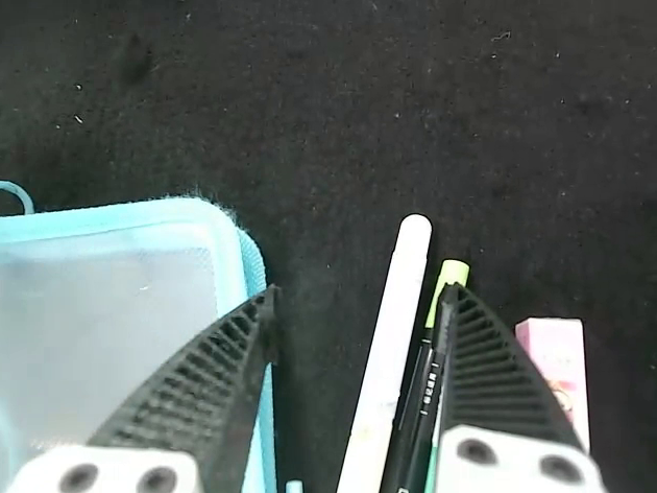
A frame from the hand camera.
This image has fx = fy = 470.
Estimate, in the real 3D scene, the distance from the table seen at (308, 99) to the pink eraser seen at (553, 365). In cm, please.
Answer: About 14.1cm.
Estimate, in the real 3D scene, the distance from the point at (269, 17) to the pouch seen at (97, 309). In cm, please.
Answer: About 15.2cm.
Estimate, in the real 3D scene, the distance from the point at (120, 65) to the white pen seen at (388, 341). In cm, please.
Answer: About 18.3cm.
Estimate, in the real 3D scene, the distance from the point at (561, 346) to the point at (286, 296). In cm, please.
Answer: About 9.5cm.
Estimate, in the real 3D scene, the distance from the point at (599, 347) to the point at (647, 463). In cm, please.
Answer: About 3.7cm.
